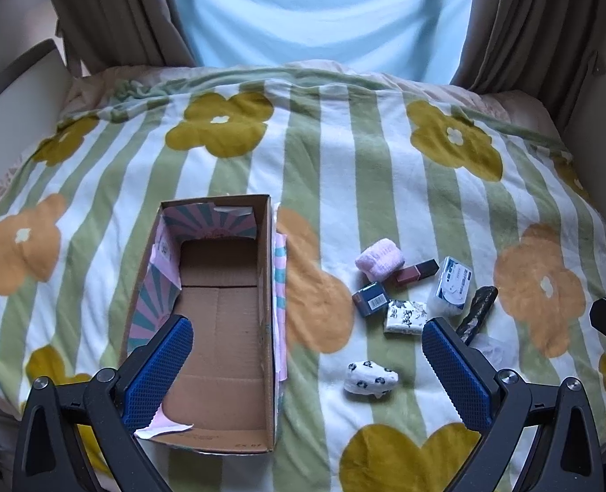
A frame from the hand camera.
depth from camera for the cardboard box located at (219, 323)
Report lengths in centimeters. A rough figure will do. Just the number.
38
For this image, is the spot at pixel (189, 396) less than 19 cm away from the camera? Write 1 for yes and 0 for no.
0
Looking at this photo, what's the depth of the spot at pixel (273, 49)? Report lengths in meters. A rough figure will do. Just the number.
0.86
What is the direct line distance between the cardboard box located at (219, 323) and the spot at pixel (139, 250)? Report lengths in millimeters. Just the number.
224
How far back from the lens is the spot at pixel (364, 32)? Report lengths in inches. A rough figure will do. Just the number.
29
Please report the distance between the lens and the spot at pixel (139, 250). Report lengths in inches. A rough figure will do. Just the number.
18
